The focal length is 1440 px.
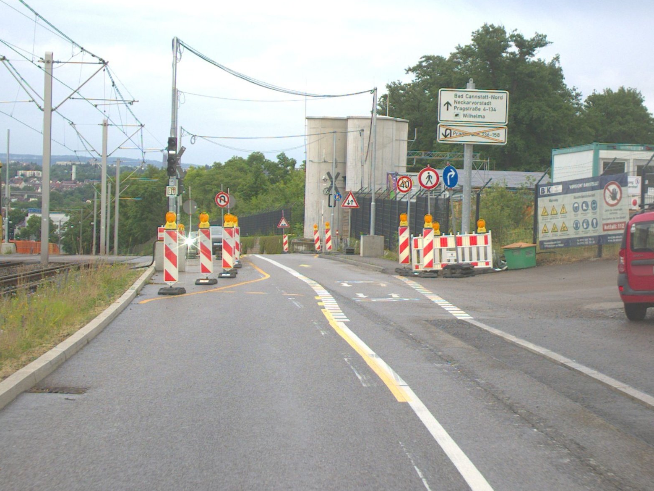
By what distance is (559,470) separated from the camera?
30.1 feet

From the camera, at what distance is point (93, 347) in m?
16.7

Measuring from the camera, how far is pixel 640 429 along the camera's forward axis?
11.1 metres

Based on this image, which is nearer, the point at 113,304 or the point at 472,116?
the point at 113,304

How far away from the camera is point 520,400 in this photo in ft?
41.7

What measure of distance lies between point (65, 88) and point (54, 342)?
3535 cm

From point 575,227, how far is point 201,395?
85.5 feet

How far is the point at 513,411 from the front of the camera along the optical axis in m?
11.9

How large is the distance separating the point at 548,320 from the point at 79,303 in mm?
7343

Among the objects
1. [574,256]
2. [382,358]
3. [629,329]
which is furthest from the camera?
[574,256]

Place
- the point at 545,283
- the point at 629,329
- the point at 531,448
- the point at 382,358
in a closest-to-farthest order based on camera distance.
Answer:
the point at 531,448 < the point at 382,358 < the point at 629,329 < the point at 545,283

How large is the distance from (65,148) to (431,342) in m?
34.7

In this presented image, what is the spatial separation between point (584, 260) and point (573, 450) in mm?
27912

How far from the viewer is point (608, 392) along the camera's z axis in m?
13.2

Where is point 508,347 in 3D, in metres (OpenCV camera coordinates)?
(2.26, 1.26, 17.93)

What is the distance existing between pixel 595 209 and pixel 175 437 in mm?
27978

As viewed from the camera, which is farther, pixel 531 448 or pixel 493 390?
pixel 493 390

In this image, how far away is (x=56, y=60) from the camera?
165ft

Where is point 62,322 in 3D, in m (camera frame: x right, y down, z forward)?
(-3.51, 1.02, 19.13)

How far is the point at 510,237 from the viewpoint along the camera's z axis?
45799 millimetres

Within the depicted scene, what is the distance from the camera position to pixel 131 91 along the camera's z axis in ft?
194

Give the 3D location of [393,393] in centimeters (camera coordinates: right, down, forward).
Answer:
(60, 134, 1306)

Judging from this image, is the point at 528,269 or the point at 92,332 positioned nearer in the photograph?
the point at 92,332
